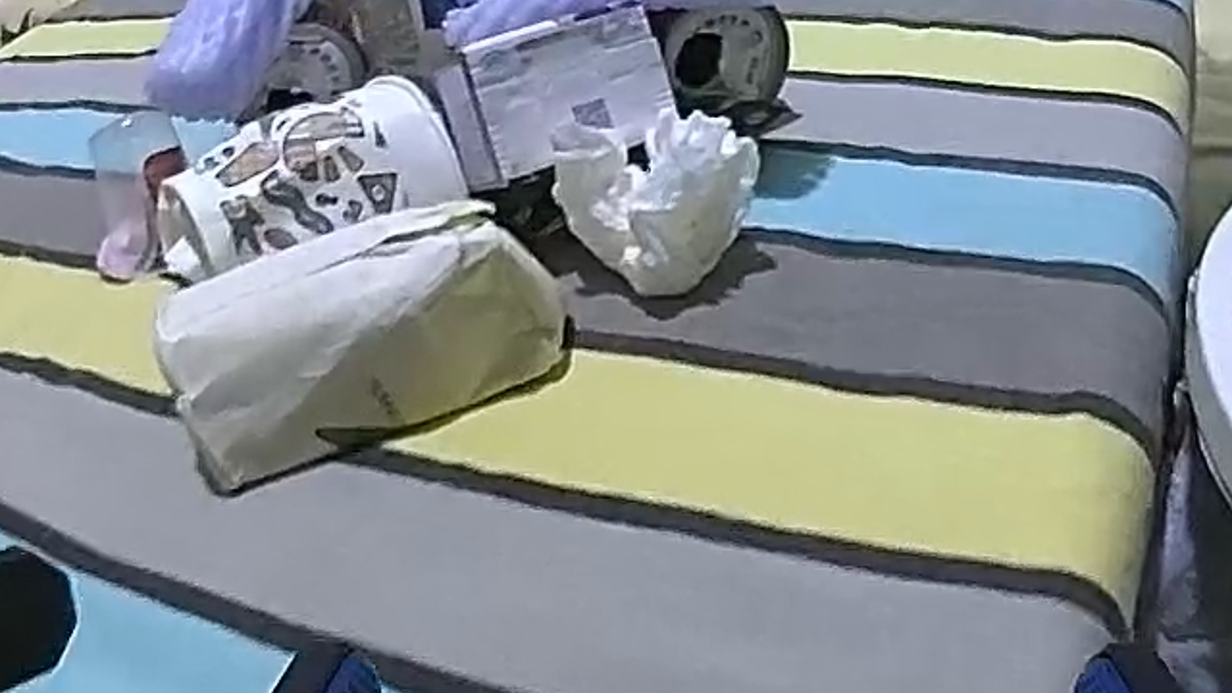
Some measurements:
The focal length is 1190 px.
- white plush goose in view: no
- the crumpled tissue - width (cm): 4.3
